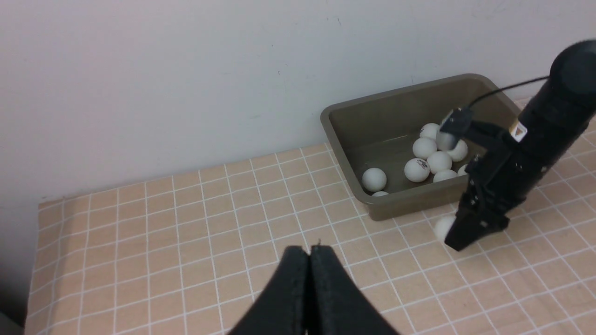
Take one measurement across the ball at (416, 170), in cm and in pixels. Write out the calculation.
True size ≈ 4.1 cm
Edges: (404, 170), (430, 170)
Size in the image = 430 - 404 = 26 px
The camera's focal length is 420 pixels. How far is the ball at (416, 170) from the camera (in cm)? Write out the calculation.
Distance = focal length * true size / size in the image = 420 * 4.1 / 26 = 66.2 cm
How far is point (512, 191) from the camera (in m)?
0.449
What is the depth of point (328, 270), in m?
0.098
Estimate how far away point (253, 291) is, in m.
0.610
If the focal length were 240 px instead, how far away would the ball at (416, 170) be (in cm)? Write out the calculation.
Distance = focal length * true size / size in the image = 240 * 4.1 / 26 = 37.8 cm
